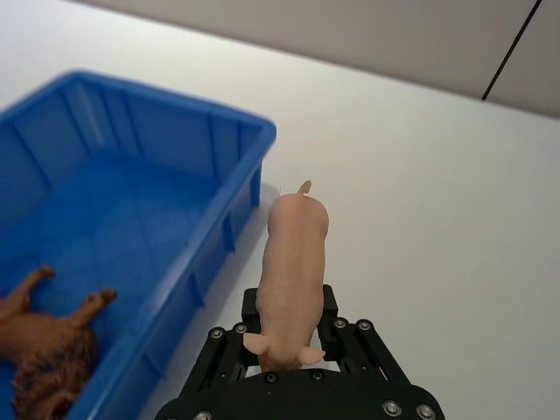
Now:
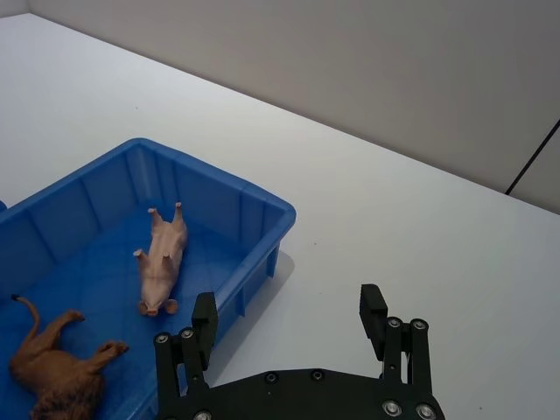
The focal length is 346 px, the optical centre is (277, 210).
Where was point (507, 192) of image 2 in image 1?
[483, 97]
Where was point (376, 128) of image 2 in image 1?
[344, 49]
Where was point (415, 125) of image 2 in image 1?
[384, 39]
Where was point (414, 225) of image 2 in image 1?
[399, 139]
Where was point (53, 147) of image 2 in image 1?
out of view
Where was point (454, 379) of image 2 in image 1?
[465, 276]
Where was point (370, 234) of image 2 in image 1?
[356, 153]
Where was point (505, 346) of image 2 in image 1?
[507, 239]
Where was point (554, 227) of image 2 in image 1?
[532, 125]
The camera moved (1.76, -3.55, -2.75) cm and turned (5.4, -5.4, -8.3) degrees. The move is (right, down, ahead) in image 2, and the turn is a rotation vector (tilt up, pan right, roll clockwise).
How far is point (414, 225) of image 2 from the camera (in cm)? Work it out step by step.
In image 1: (399, 139)
Lens distortion: small
With the camera's turn undone = (399, 139) rotated by (-5.4, 5.4, 8.3) degrees = (442, 191)
Disparity in y = 191 - 225 = -34 px
Pixels from centre = 191 - 210 = -19 px
Depth = (focal length * move down - pixels from centre * move ahead) / disparity = (346 * (-3.55) - (-19) * (-2.75)) / (-34) = (-1228.3 - 52.25) / (-34) = -1280.55 / (-34) = 37.7 cm
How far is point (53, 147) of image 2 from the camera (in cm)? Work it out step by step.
In image 1: out of view, so can't triangulate
Estimated depth ≈ 42.1 cm
